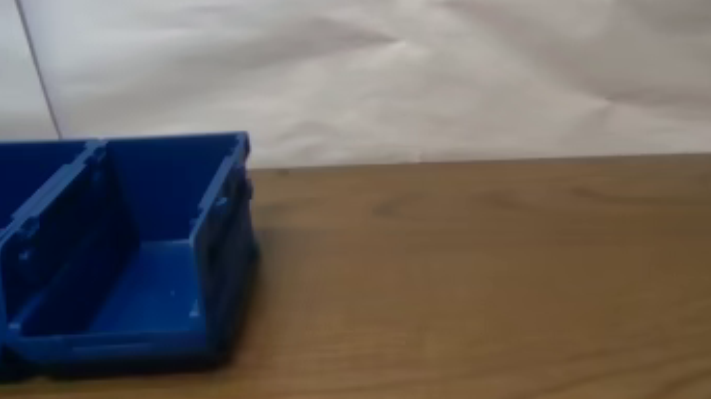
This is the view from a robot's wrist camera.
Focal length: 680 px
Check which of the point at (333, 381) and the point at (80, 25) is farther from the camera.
point at (80, 25)
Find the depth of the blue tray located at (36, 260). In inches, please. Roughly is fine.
15
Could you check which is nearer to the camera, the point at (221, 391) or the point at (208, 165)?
point at (221, 391)
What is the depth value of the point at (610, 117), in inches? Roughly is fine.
23
